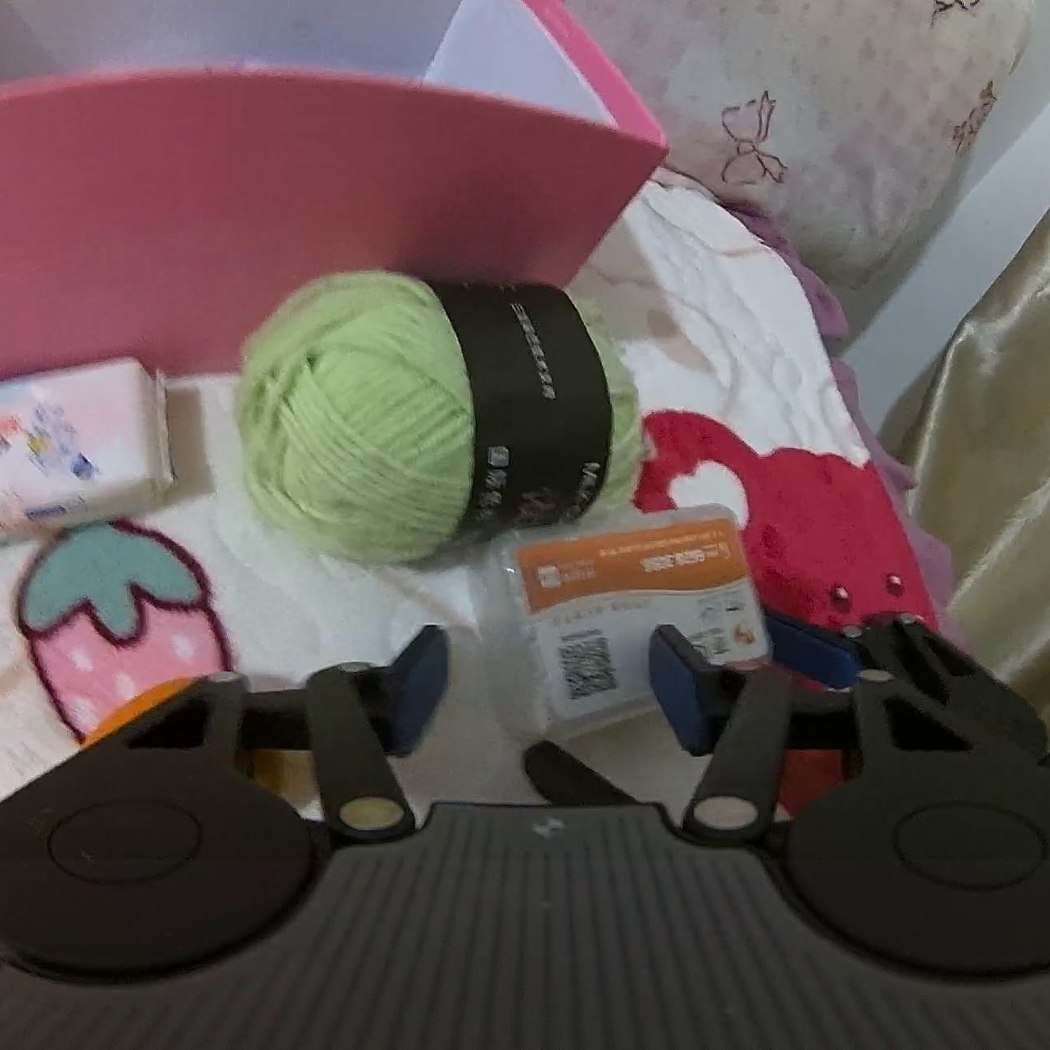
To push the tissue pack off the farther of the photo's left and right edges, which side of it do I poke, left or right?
Left
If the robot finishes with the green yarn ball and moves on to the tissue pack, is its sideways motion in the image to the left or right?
Left
